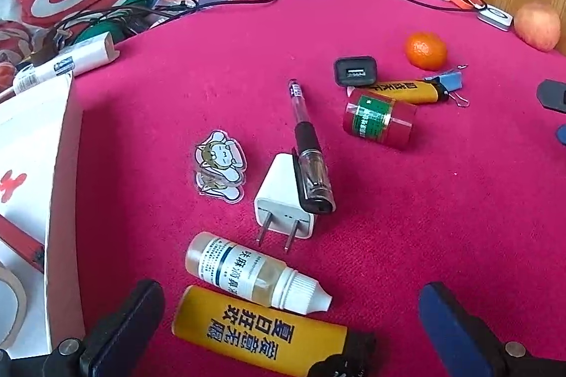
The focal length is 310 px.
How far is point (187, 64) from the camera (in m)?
0.248
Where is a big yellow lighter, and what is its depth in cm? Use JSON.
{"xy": [270, 335], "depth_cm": 10.4}
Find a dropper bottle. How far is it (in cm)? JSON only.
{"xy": [253, 273], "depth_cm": 11.2}
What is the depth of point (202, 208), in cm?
15.4
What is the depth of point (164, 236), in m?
0.143
